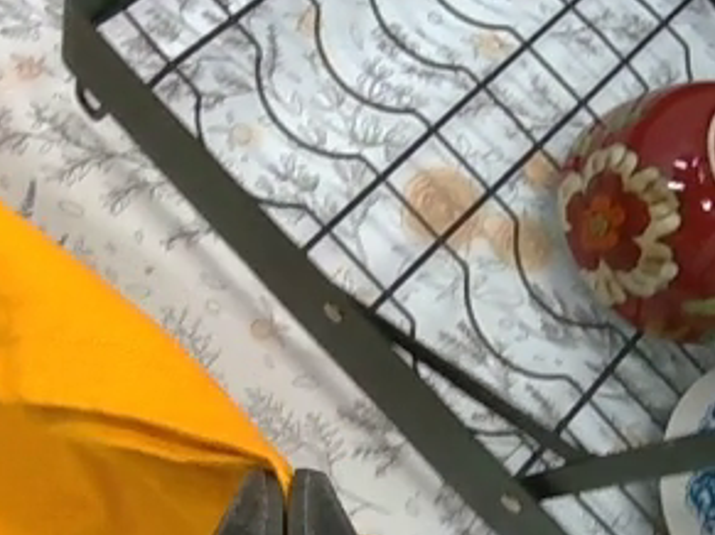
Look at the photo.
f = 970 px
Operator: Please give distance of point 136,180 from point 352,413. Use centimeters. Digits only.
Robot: 13.6
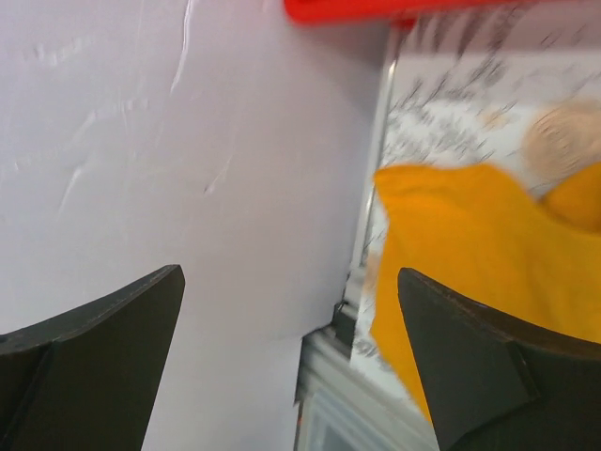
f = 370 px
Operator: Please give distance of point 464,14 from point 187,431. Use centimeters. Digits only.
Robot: 38.7
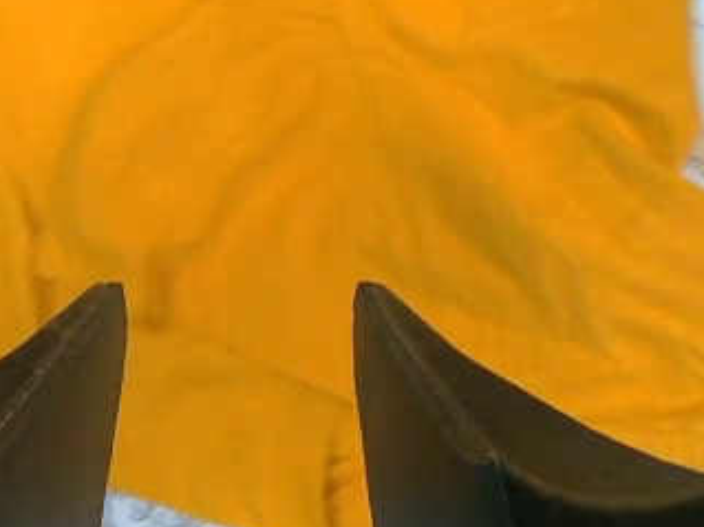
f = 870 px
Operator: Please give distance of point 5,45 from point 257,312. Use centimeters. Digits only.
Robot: 14.8
